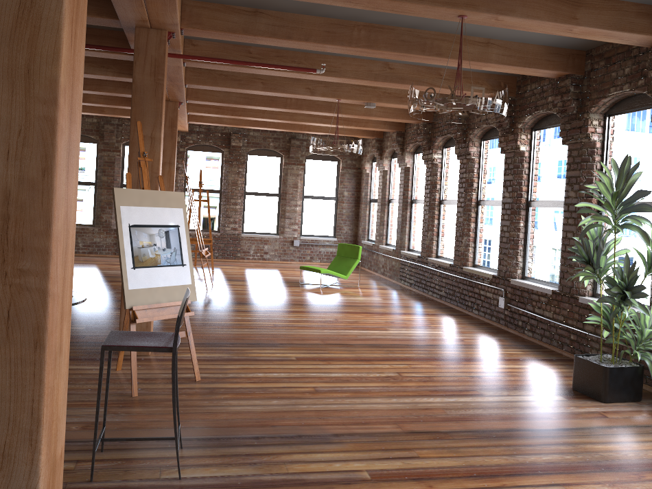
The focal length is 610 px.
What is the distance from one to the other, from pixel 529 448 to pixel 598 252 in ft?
6.57

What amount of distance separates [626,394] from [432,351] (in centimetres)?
204

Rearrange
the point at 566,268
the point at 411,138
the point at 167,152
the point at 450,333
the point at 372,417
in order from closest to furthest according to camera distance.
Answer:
the point at 372,417, the point at 566,268, the point at 450,333, the point at 167,152, the point at 411,138

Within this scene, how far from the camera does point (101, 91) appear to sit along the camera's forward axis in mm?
9676

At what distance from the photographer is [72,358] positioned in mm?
5609

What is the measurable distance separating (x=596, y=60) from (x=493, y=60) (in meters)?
1.11

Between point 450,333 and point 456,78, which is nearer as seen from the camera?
point 456,78

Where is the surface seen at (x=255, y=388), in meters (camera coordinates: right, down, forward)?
(-0.57, 1.17, 5.02)

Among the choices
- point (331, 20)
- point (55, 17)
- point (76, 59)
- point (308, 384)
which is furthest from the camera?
point (331, 20)

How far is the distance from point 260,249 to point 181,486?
12.1 metres

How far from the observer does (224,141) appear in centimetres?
1484

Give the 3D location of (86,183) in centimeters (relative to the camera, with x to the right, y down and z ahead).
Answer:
(-569, -144, 1441)

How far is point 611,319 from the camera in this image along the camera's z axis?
5066 mm

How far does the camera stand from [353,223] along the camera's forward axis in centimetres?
1573

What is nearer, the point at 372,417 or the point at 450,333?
the point at 372,417

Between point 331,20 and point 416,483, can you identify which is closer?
point 416,483

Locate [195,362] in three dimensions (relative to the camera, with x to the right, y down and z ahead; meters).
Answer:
(-1.09, 0.99, 5.14)

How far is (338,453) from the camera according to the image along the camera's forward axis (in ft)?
12.5

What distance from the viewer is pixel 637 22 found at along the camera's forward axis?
5.05 meters

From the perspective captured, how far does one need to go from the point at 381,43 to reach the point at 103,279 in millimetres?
6964

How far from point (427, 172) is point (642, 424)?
23.1ft

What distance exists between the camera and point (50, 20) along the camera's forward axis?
1.43m

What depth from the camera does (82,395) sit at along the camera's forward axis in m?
4.60
